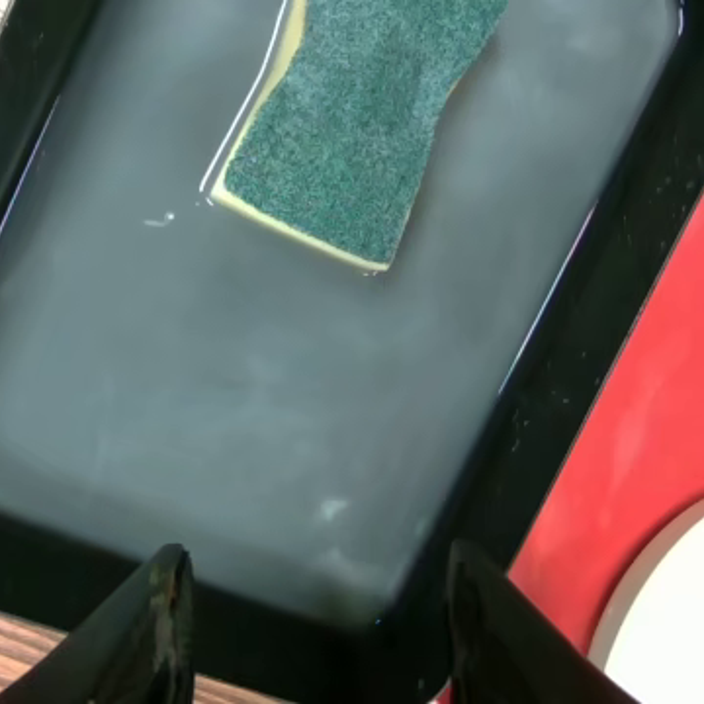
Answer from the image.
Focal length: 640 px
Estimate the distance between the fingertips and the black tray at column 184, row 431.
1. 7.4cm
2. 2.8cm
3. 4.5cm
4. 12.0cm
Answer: 4
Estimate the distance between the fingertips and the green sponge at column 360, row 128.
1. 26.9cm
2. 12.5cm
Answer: 2
